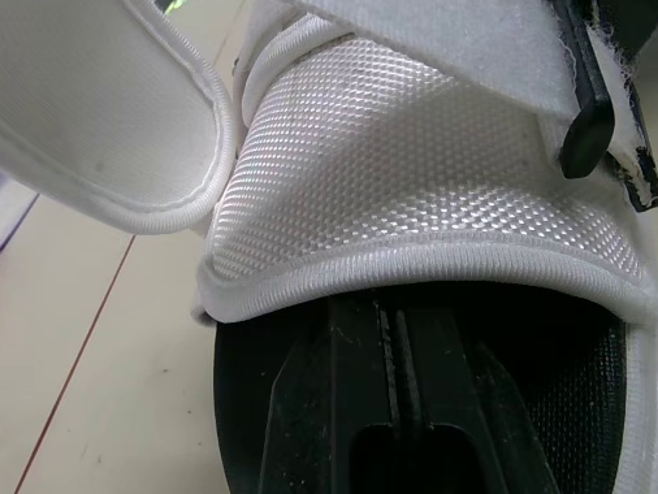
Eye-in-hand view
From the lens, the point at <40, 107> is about 82 millimetres away.
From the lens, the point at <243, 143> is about 114 millimetres away.
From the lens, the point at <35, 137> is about 83 millimetres away.
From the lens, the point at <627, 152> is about 78 millimetres away.
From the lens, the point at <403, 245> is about 71 millimetres away.
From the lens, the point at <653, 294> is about 86 millimetres away.
